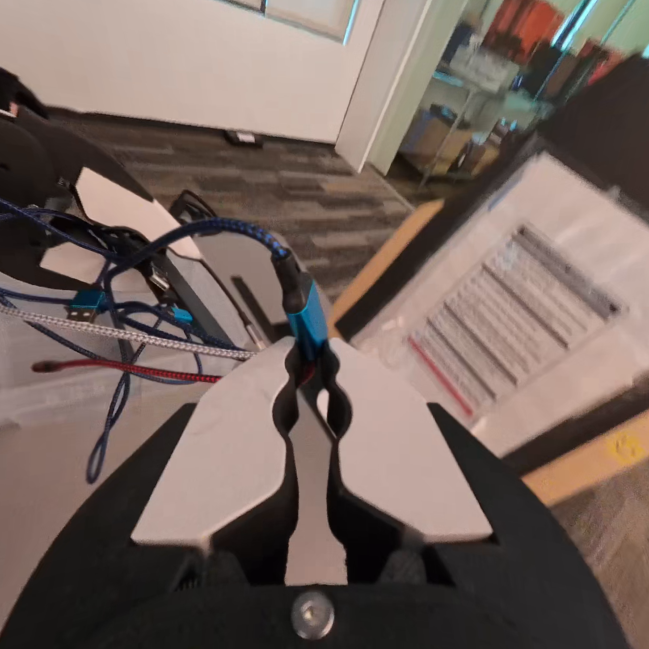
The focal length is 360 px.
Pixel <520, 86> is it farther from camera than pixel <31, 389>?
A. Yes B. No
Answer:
A. Yes
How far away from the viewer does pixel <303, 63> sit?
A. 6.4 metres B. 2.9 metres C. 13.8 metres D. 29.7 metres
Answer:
B. 2.9 metres
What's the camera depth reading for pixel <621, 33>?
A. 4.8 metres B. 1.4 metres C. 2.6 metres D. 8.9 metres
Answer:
A. 4.8 metres
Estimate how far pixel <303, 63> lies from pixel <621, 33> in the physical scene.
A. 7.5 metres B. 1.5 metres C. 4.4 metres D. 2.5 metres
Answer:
C. 4.4 metres
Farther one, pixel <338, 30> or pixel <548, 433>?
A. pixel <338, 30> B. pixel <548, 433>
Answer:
A. pixel <338, 30>
